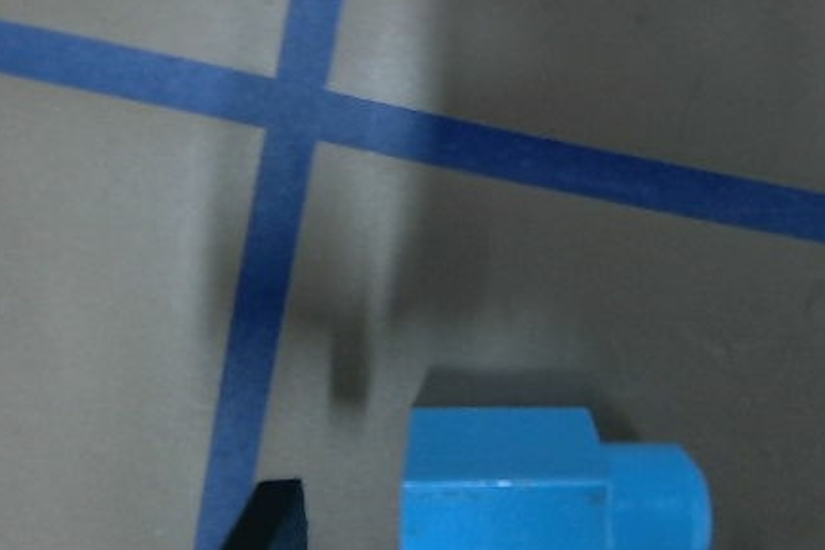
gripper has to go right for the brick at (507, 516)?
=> No.
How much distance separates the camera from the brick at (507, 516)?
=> Around 6.2 inches.
